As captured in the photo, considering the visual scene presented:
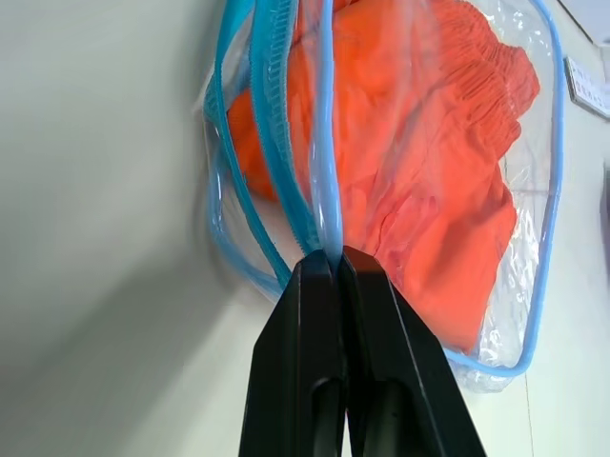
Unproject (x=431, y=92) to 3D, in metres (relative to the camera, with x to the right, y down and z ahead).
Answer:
(0.064, -0.066, 0.182)

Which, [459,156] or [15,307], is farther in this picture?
[459,156]

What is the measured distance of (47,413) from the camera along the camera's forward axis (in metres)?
0.09

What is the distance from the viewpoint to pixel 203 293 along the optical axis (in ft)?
0.41

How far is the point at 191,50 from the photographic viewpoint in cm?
13.8

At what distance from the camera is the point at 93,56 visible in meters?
0.12

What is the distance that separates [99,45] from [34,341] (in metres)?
0.09

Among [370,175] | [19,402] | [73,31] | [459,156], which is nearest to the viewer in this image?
[19,402]

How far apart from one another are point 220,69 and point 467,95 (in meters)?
0.13

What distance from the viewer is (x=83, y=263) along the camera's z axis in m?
0.10

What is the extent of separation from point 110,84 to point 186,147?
1.18 inches

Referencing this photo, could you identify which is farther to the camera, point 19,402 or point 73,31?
point 73,31

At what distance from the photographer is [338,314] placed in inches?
2.63

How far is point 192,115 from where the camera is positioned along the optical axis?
13.4 centimetres

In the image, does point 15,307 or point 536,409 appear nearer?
point 15,307

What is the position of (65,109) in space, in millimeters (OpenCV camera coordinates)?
(-69, -35, 109)

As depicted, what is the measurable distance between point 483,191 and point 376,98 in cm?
7.9

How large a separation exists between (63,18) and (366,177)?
0.364 feet

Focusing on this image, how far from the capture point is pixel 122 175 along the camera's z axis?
0.382 feet

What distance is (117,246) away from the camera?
0.365ft

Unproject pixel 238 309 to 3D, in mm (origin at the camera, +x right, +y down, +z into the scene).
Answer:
(-21, 29, 132)

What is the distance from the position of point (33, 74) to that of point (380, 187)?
0.12 meters

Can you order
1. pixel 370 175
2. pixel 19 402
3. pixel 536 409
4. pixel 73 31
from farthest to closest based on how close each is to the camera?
pixel 536 409, pixel 370 175, pixel 73 31, pixel 19 402
